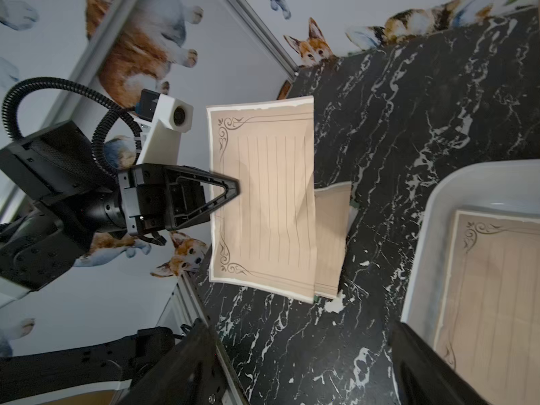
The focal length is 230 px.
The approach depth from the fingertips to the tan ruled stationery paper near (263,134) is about 16.7 cm.
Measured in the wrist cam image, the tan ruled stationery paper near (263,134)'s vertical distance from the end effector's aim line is 4.6 cm up.
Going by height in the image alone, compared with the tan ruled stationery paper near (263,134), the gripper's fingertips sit lower.
